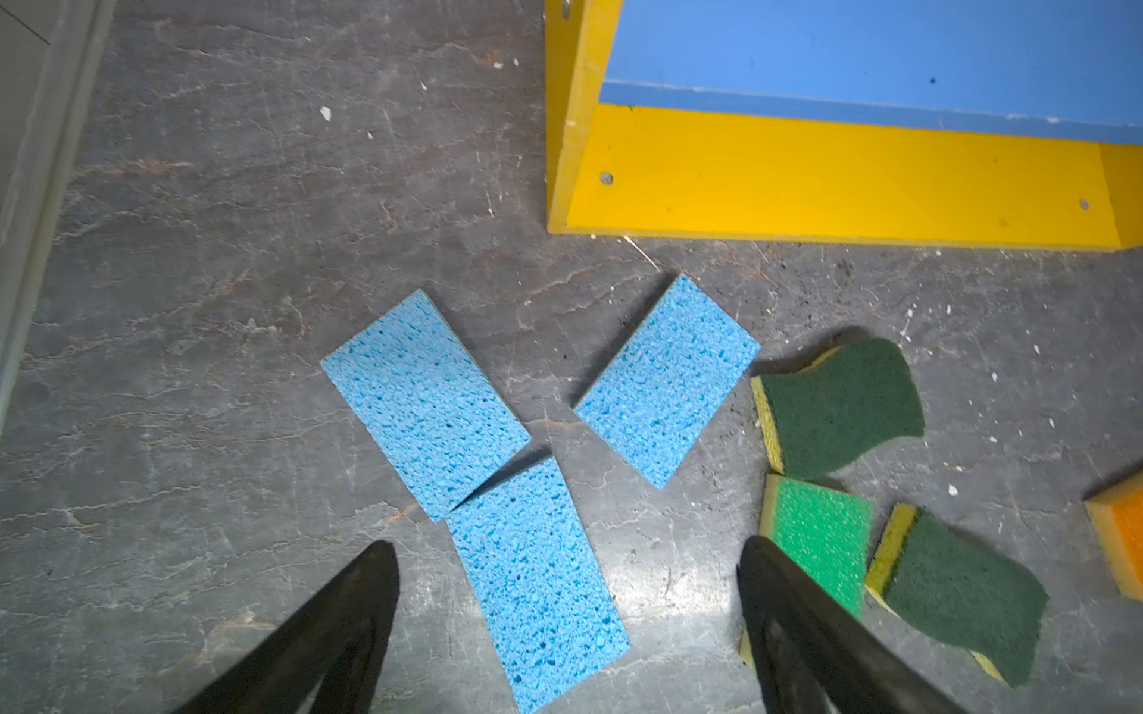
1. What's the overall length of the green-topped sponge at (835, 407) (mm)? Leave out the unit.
114
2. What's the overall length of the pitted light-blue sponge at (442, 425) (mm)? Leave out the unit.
118
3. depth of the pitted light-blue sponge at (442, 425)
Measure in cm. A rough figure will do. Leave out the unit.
25
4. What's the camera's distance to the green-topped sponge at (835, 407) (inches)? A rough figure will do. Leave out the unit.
11
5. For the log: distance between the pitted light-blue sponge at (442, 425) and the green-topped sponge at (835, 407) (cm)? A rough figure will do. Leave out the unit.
27
